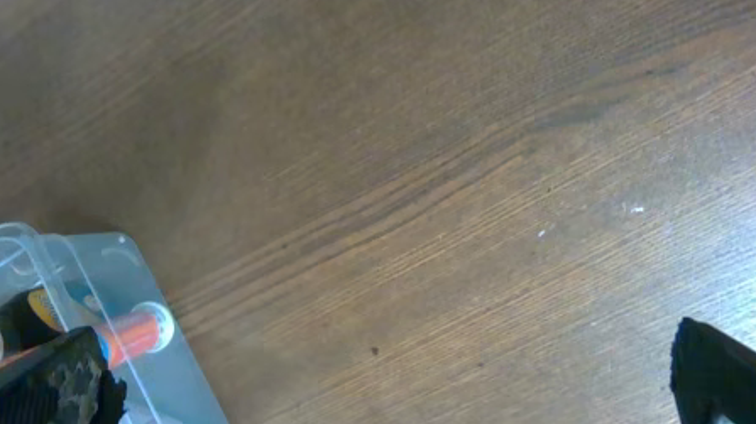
The lateral correction needed for the container located at column 17, row 260 is to the left.
The forward distance from the fingertips along the gripper's pointing direction to the container located at column 17, row 260 is 189 millimeters.
